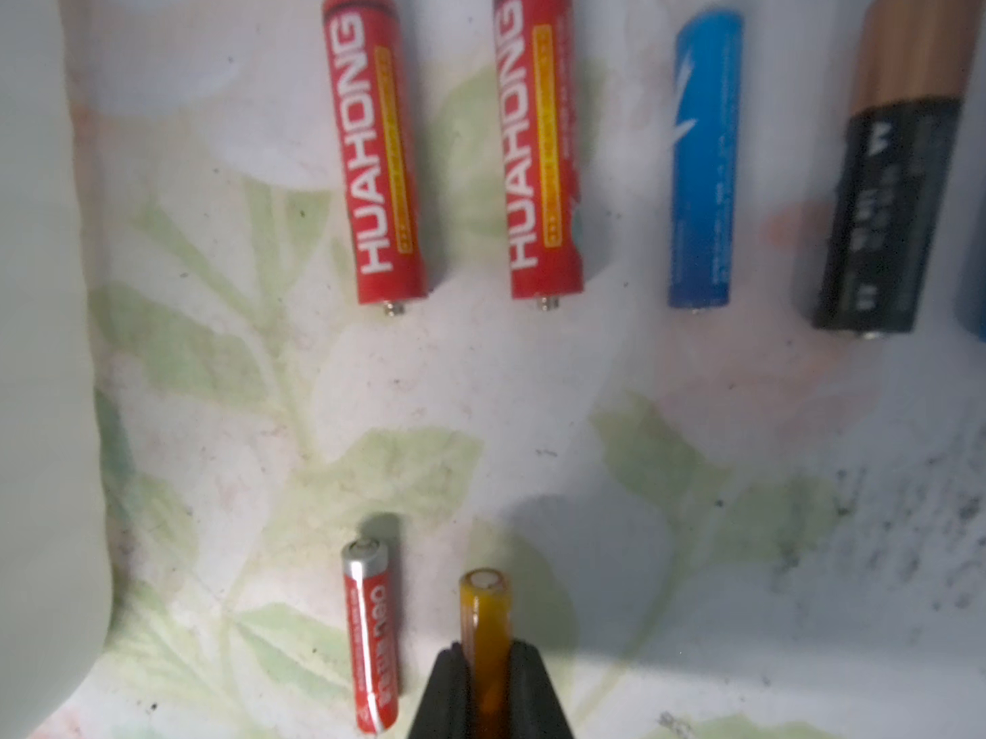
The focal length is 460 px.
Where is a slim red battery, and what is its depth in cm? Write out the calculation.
Location: (369, 603)
Opposite edges: (364, 539), (382, 731)
Size in the image = sqrt((382 - 364)^2 + (731 - 539)^2) = 193 px
Physical size: about 4.4 cm
Distance from the camera = focal length * physical size / size in the image = 460 * 4.4 / 193 = 10.5 cm
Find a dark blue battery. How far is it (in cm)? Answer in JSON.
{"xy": [707, 62], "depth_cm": 7.2}
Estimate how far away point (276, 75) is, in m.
0.09
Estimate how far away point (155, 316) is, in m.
0.10
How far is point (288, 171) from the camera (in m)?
0.09
